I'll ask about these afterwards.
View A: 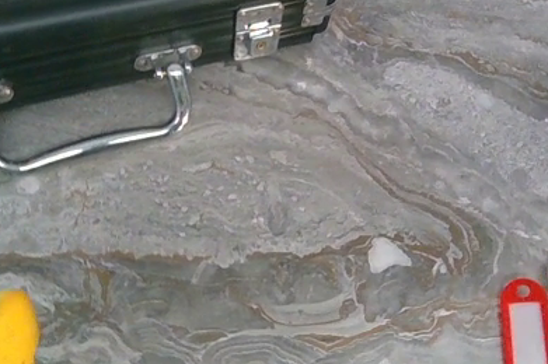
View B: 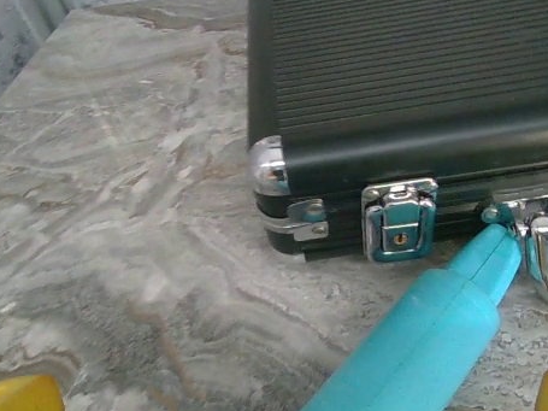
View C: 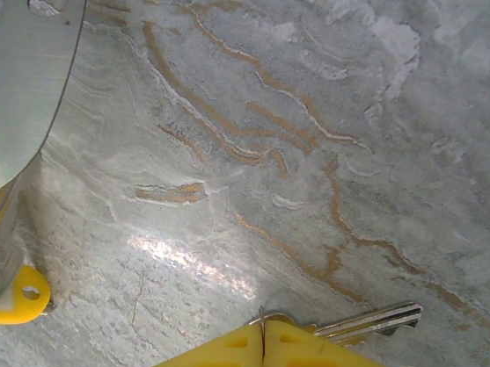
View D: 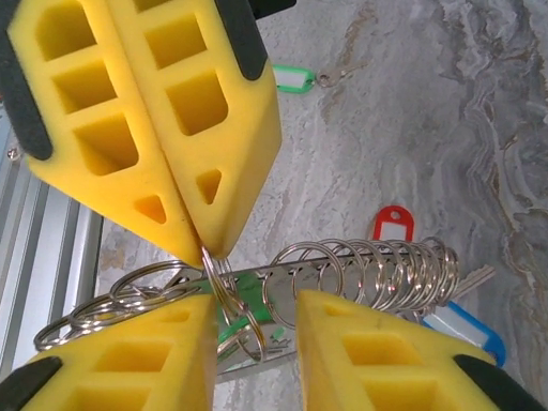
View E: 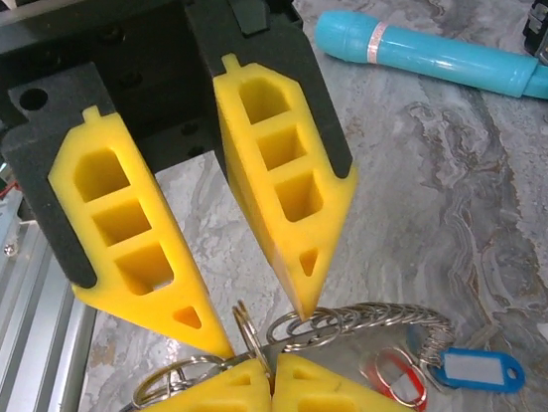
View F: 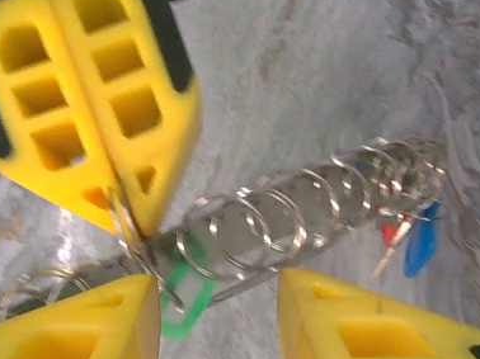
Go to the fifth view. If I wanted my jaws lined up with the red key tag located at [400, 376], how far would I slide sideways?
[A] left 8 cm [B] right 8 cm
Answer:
B
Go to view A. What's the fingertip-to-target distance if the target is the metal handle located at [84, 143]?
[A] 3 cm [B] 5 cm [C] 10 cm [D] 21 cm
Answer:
D
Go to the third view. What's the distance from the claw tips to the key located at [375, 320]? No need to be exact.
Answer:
3 cm.
